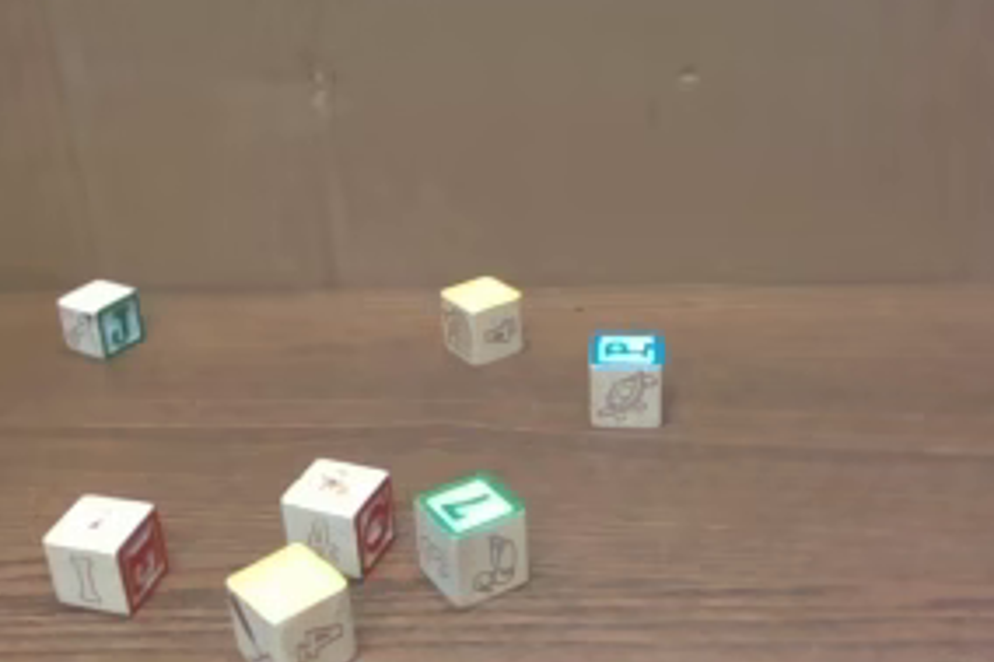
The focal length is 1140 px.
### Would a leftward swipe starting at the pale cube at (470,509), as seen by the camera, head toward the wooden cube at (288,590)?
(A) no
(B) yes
(B) yes

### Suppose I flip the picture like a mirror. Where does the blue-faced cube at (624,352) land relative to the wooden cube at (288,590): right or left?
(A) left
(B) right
(A) left

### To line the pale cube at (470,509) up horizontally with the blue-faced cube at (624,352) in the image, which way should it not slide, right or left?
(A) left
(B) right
(A) left

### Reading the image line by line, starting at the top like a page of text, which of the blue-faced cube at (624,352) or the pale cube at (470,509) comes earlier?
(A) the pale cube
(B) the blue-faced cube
(B) the blue-faced cube

